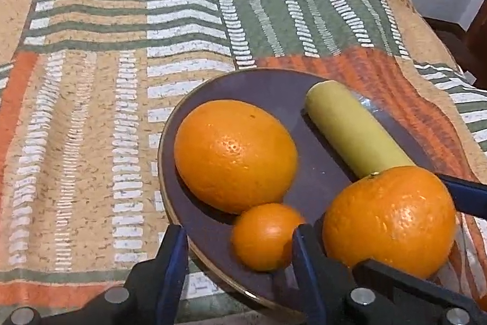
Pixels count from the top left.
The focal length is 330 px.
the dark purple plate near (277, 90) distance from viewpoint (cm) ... 24.3
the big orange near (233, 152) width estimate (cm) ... 6.0
